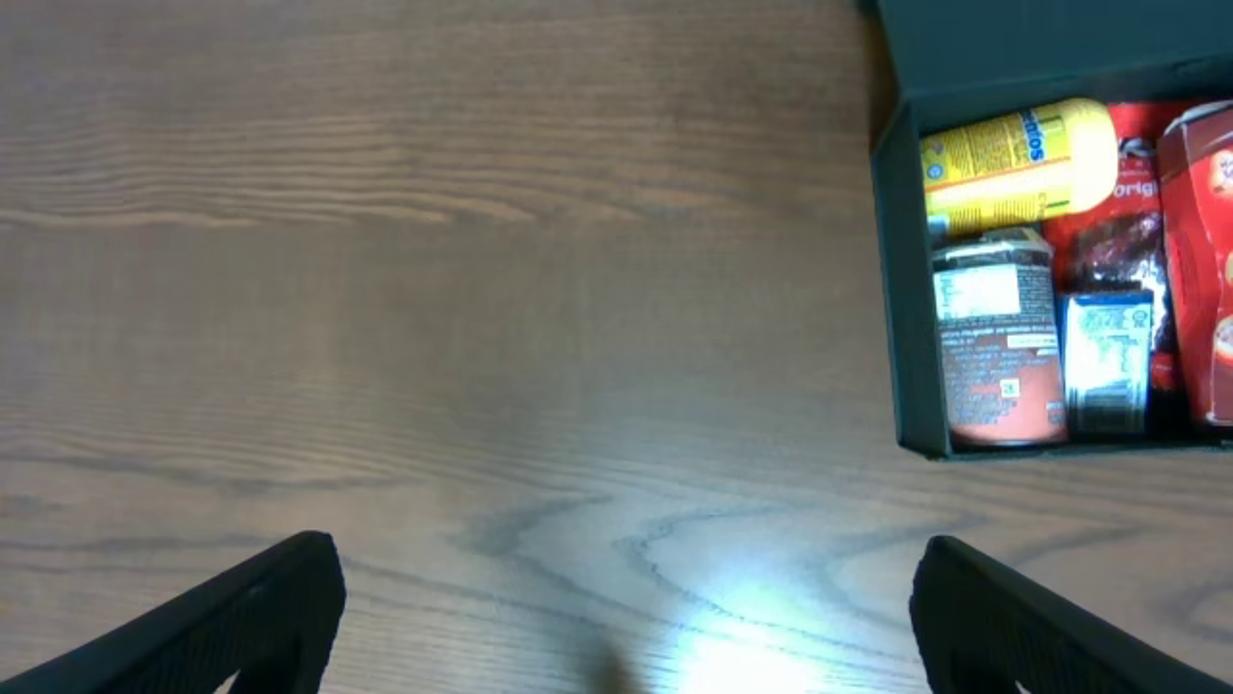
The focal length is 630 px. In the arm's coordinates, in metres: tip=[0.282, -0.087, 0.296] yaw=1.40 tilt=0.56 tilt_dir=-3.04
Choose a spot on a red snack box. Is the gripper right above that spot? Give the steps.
Red snack box: at (1197, 143)
Where the gripper would land: (696, 437)
Error right in the picture ≈ 0.233 m
Error up in the picture ≈ 0.145 m
Picture right, in the arm's axes = (cos(yaw), sin(yaw)) = (cos(1.40), sin(1.40)) = (0.170, 0.985)
Picture up, in the arm's axes = (-sin(yaw), cos(yaw)) = (-0.985, 0.170)
Move = error right × picture right + error up × picture up = 0.233 × (0.170, 0.985) + 0.145 × (-0.985, 0.170) = (-0.103, 0.254) m
Goal = tip + move = (0.282, -0.087) + (-0.103, 0.254) = (0.179, 0.167) m
Distance to move = √((-0.103)² + 0.254²) = 0.274 m
Lined up (within 0.02 m)? 0.274 ≥ 0.02, so no
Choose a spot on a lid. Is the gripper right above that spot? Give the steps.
Lid: at (966, 41)
Where the gripper would land: (696, 437)
Error right in the picture ≈ 0.139 m
Error up in the picture ≈ 0.207 m
Picture right, in the arm's axes = (cos(yaw), sin(yaw)) = (cos(1.40), sin(1.40)) = (0.170, 0.985)
Picture up, in the arm's axes = (-sin(yaw), cos(yaw)) = (-0.985, 0.170)
Move = error right × picture right + error up × picture up = 0.139 × (0.170, 0.985) + 0.207 × (-0.985, 0.170) = (-0.180, 0.172) m
Goal = tip + move = (0.282, -0.087) + (-0.180, 0.172) = (0.102, 0.085) m
Distance to move = √((-0.180)² + 0.172²) = 0.249 m
Lined up (within 0.02 m)? 0.249 ≥ 0.02, so no
